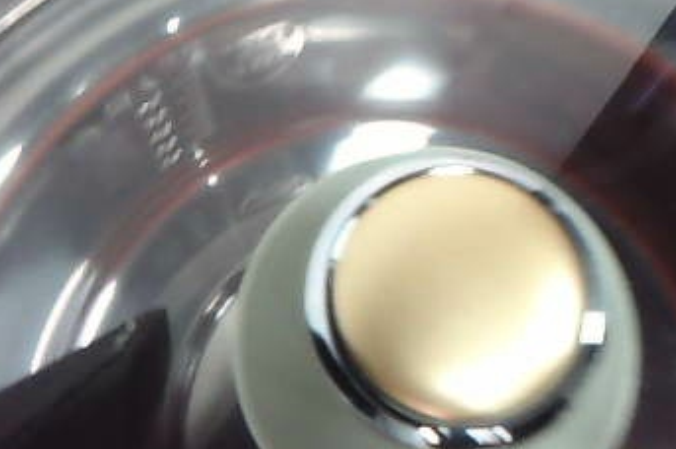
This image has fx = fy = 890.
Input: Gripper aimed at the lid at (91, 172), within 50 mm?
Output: no
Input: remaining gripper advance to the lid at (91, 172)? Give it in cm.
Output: about 9.1 cm
